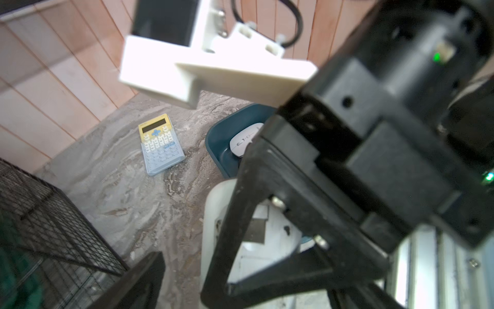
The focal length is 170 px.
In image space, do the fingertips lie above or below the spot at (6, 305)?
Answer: above
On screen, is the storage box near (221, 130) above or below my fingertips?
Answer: above
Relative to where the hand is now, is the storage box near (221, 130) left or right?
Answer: left
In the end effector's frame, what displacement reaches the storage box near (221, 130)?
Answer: 4.2 cm to the left, 2.4 cm down and 27.0 cm forward
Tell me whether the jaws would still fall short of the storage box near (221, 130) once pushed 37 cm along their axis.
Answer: no
